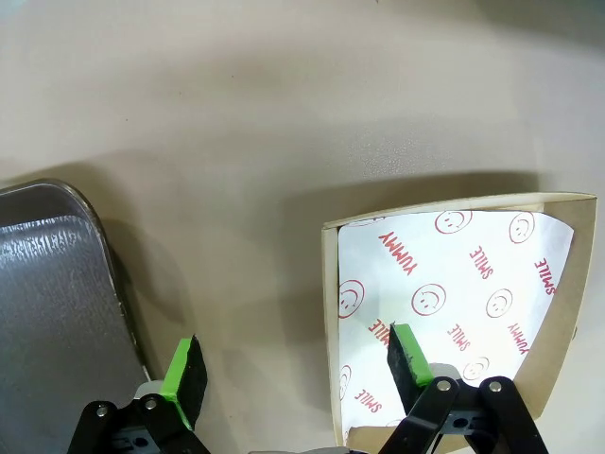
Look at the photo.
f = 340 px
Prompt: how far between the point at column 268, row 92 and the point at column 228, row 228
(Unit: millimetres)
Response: About 60 mm

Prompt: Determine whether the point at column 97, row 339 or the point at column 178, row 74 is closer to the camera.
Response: The point at column 178, row 74

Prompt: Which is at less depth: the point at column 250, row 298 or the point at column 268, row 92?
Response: The point at column 268, row 92

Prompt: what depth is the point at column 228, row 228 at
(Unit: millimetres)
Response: About 146 mm

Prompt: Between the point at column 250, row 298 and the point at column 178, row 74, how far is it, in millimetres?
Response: About 105 mm

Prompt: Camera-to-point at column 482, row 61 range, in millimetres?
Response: About 128 mm

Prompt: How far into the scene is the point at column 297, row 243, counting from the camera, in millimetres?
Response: About 149 mm

